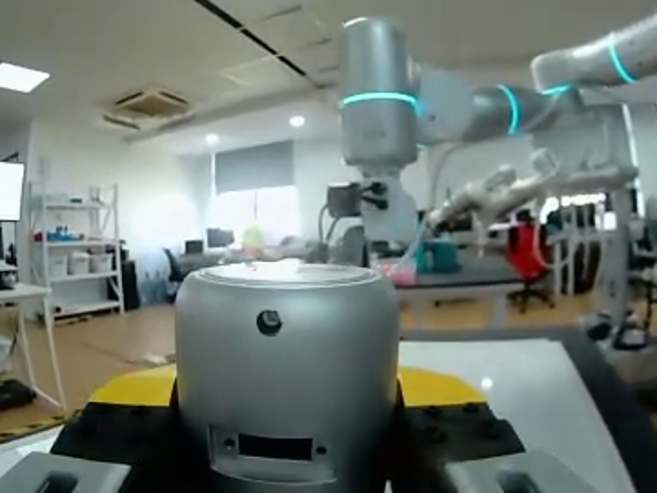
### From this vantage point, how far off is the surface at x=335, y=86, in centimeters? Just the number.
408.4

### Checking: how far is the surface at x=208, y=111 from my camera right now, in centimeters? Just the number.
454.1

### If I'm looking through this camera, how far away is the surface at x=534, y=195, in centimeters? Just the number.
146.2

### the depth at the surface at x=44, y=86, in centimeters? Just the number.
291.8

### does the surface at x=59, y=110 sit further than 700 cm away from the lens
no

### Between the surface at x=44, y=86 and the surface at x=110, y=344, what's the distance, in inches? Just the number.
107.5

